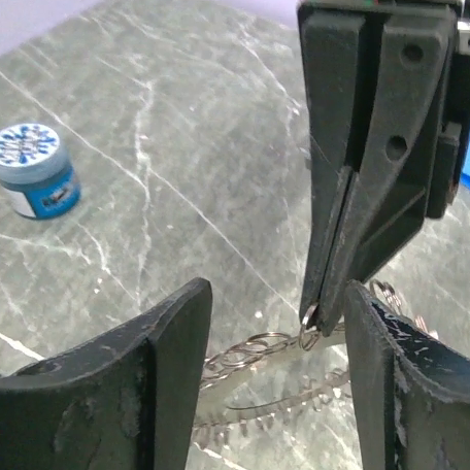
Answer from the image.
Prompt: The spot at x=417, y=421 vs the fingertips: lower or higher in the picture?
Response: lower

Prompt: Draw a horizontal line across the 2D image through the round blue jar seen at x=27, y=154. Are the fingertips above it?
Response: no

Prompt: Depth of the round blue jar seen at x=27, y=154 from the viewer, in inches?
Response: 15.4

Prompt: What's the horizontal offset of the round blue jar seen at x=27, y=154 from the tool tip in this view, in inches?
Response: 9.2 left

